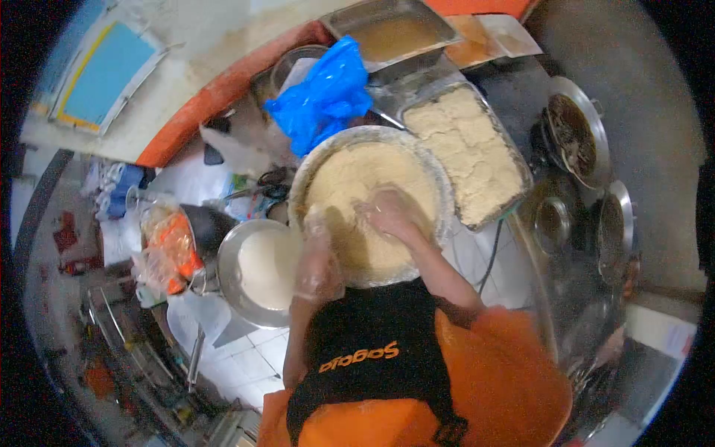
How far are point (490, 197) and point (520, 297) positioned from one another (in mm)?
1403

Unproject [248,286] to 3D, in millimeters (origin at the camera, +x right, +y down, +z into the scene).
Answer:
(-313, 185, 548)

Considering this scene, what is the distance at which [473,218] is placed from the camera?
537mm

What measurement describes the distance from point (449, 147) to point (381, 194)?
0.220 meters

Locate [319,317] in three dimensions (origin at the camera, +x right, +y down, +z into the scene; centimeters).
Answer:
(-7.1, 16.1, 34.1)

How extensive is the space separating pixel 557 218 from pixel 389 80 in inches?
34.85

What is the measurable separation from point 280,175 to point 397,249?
0.341 metres

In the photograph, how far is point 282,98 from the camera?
1.442ft

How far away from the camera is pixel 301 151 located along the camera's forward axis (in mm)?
468

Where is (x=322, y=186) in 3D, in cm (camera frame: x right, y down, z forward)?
(-8.9, -6.8, 49.3)

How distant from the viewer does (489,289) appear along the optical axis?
1.459m

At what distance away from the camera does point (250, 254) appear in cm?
54.7

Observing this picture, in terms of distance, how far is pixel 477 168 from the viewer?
522 mm

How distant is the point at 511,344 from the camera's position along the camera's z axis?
0.254 metres

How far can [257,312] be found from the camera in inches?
20.56

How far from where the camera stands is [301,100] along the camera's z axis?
1.402 ft
